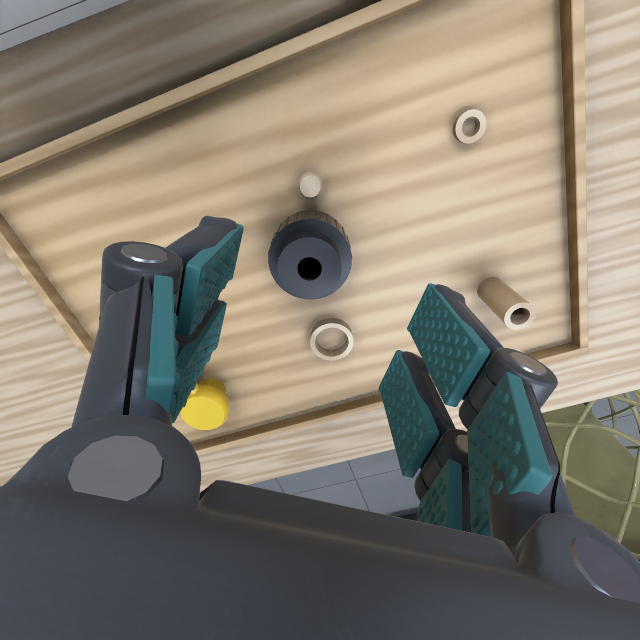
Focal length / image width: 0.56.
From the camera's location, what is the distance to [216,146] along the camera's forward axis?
204 millimetres

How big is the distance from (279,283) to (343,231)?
0.047 meters

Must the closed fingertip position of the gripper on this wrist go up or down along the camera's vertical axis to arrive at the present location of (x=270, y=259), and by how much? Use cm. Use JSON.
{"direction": "up", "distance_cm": 3.9}

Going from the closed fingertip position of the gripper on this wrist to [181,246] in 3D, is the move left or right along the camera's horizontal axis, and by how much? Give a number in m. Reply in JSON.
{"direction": "left", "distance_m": 0.034}

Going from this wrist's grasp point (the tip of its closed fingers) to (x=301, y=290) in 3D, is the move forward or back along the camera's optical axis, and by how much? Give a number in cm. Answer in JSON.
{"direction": "forward", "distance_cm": 7.3}

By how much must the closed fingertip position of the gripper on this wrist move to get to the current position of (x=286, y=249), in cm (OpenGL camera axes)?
(-1.7, 4.1, -6.3)

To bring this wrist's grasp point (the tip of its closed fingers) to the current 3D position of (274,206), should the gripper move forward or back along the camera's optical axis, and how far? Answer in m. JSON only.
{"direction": "forward", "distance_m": 0.090}

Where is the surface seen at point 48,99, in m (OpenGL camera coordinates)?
(-0.146, 0.118, -0.199)

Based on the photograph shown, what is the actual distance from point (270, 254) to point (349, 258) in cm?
4.4

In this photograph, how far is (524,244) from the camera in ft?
0.755

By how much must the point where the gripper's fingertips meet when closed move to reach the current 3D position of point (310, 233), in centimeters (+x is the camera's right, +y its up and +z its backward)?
(-0.4, 5.0, -6.7)

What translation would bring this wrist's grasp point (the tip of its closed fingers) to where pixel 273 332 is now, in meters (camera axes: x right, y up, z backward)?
(-0.032, -0.004, -0.129)

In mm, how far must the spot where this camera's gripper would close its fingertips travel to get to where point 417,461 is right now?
52

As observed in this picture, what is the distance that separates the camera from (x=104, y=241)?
0.228 m

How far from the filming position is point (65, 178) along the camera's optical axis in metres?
0.211

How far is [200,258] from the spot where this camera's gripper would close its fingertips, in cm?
5.2

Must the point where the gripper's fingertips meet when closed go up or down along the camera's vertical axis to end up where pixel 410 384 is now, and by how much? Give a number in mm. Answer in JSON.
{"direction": "down", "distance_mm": 18}

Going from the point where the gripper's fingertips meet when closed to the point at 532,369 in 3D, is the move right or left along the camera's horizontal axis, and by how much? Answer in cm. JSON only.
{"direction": "right", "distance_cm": 5.2}

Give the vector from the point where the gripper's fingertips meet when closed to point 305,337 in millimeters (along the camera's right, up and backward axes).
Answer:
(-10, -8, -131)

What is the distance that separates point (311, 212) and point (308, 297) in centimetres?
5.0
